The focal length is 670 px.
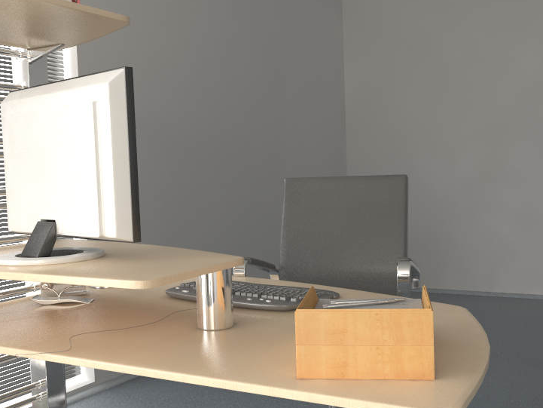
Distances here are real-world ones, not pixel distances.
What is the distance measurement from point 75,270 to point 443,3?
4.79 m

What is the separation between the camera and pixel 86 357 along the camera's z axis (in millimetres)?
1302

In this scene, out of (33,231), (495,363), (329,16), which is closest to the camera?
(33,231)

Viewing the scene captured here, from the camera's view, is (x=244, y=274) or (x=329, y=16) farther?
(x=329, y=16)

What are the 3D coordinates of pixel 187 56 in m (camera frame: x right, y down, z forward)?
(-0.50, -0.88, 4.03)

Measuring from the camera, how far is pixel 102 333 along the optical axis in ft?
4.88

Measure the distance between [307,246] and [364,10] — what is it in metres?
3.82

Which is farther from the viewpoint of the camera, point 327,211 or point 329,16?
point 329,16

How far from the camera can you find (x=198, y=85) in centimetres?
412

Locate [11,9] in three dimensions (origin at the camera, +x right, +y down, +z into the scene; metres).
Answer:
(-0.58, -0.44, 1.53)

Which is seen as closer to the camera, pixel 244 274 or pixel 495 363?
pixel 244 274

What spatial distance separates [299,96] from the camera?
522 centimetres

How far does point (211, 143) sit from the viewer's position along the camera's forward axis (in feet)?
13.9

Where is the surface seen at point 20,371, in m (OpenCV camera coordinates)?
(-1.14, 0.76, 3.09)

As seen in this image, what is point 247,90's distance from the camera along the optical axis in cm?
459

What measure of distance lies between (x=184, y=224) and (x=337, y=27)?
2700 millimetres

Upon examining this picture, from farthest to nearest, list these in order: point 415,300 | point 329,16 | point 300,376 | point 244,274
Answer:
point 329,16
point 244,274
point 415,300
point 300,376

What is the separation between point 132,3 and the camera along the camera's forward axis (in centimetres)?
364

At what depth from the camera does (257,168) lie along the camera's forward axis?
15.4 ft

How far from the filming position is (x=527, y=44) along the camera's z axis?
5.12 m

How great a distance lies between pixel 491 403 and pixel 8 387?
2170 millimetres

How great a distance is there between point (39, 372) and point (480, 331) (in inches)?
53.9

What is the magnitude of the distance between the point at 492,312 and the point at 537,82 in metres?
1.81
